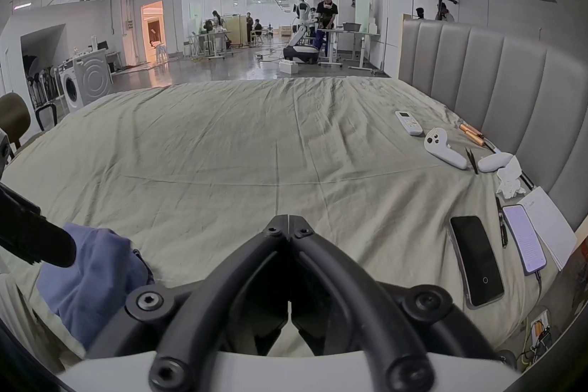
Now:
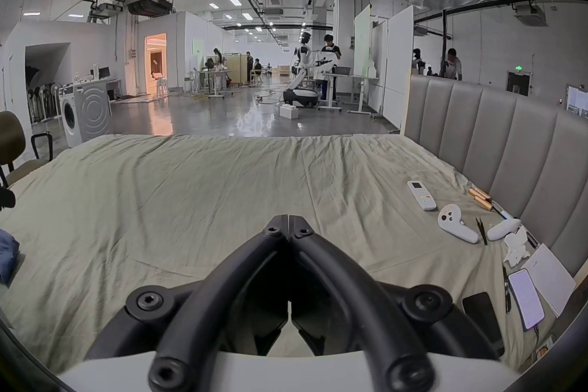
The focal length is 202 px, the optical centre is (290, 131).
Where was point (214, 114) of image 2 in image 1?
[214, 74]
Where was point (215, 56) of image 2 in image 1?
[214, 18]
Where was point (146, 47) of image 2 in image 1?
[142, 17]
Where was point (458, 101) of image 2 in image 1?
[447, 41]
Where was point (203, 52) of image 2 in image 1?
[201, 16]
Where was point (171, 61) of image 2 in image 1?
[168, 28]
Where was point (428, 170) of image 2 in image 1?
[418, 105]
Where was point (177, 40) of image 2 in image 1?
[174, 6]
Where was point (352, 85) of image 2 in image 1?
[354, 42]
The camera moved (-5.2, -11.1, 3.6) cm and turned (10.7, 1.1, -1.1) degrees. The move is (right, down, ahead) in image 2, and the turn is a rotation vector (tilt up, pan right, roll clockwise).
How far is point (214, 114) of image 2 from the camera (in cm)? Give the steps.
In image 1: (214, 74)
Lens distortion: small
With the camera's turn undone = (214, 74) rotated by (-10.7, -1.1, 1.1) degrees = (213, 111)
Disparity in y = 111 − 114 = -3 px, too small to triangulate
Depth ≈ 371.4 cm
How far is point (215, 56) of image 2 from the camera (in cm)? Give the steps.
In image 1: (214, 18)
Lens distortion: too large to triangulate
Depth ≈ 619.0 cm
